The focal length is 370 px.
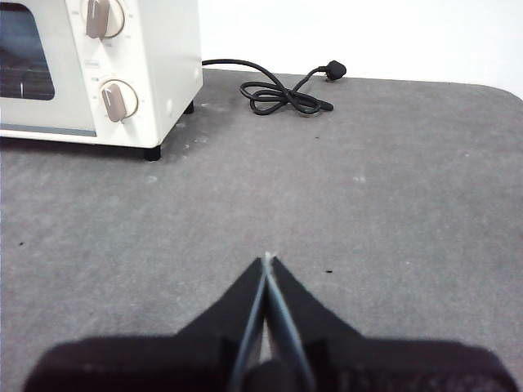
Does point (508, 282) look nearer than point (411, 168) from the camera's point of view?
Yes

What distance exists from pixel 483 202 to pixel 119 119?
1.212 feet

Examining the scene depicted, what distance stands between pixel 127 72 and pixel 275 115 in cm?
24.9

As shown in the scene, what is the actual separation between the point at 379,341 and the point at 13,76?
0.421 metres

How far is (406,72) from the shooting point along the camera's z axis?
0.699 metres

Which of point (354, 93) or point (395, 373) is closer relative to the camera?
point (395, 373)

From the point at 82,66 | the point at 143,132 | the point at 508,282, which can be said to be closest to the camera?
the point at 508,282

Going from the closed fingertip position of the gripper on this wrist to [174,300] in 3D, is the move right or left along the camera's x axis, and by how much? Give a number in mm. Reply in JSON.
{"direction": "left", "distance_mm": 65}

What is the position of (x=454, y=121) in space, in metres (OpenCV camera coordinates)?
(0.276, -0.108, 0.550)

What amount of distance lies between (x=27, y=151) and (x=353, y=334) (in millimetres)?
451

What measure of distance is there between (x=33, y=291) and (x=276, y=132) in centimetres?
33.1

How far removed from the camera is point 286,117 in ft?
1.761

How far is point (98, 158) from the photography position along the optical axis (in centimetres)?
41.1

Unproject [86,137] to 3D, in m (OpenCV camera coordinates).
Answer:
(-0.188, -0.060, 0.383)

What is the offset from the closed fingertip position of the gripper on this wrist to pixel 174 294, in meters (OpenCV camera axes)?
(-0.066, 0.045, 0.129)

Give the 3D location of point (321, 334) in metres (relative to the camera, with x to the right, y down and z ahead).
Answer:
(0.011, 0.030, 0.079)

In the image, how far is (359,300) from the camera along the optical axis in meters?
0.266

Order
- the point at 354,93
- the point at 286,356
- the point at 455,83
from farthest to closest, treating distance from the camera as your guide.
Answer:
the point at 455,83
the point at 354,93
the point at 286,356

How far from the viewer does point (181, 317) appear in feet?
0.810

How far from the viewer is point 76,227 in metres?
0.315

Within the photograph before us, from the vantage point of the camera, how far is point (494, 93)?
670 millimetres

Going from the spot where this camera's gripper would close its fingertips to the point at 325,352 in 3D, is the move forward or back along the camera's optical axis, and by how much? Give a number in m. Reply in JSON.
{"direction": "back", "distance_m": 0.076}

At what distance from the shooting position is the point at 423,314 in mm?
258

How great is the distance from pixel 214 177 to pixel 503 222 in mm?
286

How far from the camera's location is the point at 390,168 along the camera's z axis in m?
0.427

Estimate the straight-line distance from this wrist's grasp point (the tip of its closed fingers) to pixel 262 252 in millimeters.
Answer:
169

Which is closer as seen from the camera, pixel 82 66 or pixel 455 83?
pixel 82 66
